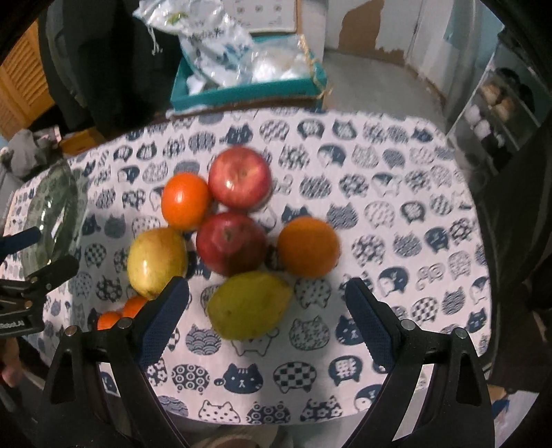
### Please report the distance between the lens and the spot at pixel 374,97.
0.889 m

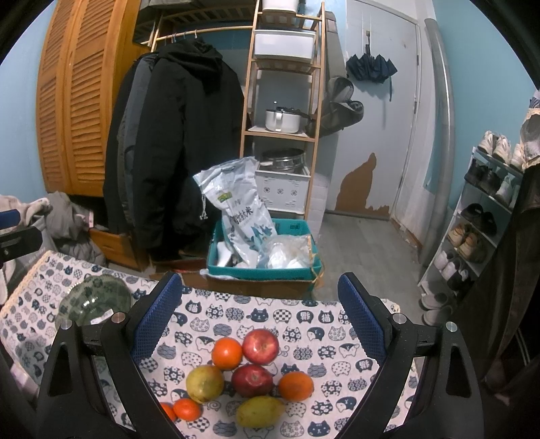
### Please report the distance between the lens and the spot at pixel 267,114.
0.791 m

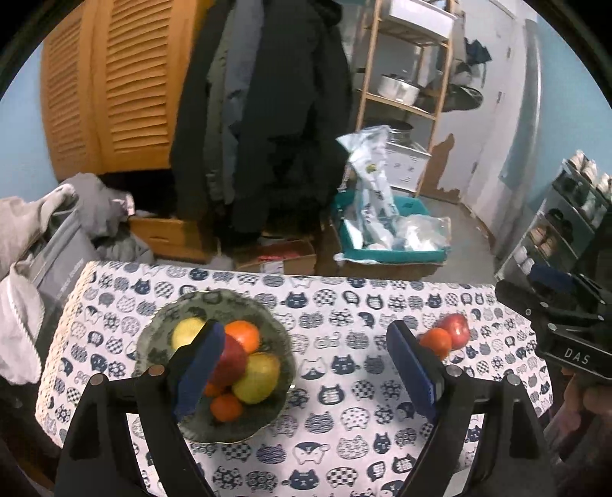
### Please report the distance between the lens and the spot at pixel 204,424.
0.255 m

